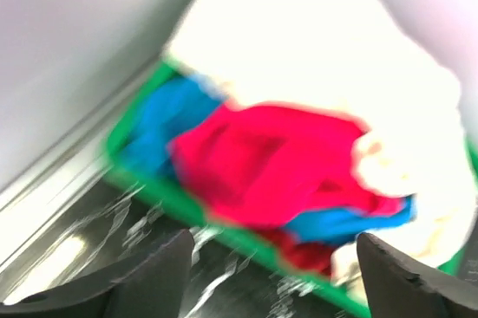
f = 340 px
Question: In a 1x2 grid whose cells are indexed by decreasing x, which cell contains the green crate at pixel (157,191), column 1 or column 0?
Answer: Column 1.

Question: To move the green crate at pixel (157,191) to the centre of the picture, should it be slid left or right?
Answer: Right.

